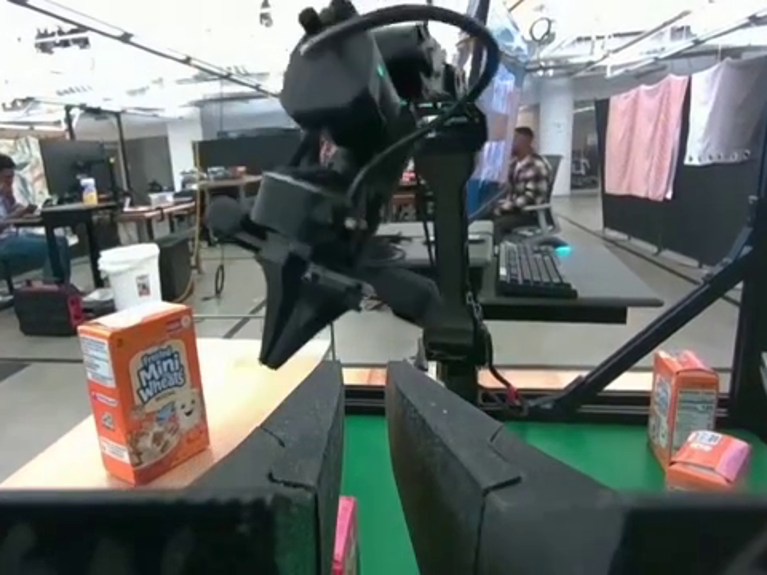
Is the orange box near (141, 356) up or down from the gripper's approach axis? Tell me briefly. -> Move down.
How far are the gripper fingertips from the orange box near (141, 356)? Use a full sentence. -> Measured from the fingertips, the orange box near (141, 356) is 0.30 m away.
